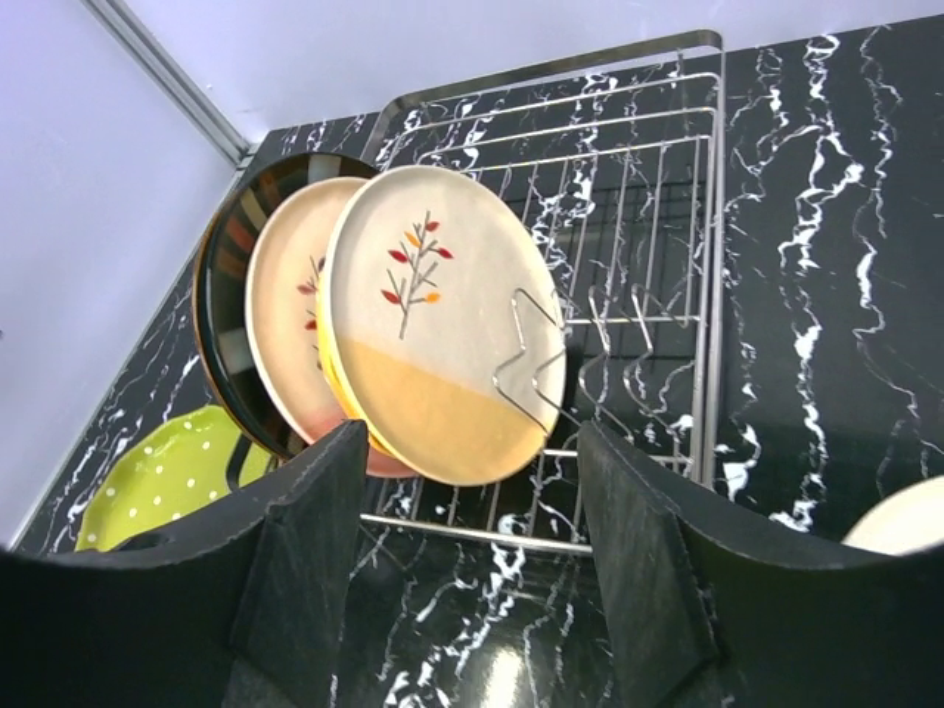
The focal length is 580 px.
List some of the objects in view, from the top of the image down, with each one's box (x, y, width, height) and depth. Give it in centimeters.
metal dish rack: [361, 31, 363, 522], 56.4 cm
black bowl: [192, 153, 186, 307], 32.2 cm
white plate: [320, 167, 245, 318], 36.6 cm
white plate: [245, 177, 169, 299], 35.7 cm
green plate: [77, 406, 193, 144], 52.9 cm
white plate: [842, 476, 102, 79], 30.8 cm

